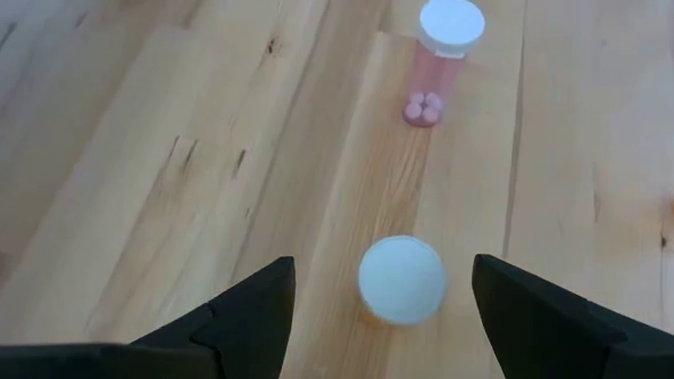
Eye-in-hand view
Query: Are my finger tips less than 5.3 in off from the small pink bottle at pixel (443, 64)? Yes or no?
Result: Yes.
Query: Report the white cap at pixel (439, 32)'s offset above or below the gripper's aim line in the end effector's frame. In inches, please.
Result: up 2.8
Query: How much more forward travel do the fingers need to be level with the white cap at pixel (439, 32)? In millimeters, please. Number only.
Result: 60
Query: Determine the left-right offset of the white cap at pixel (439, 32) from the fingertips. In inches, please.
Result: right 1.0
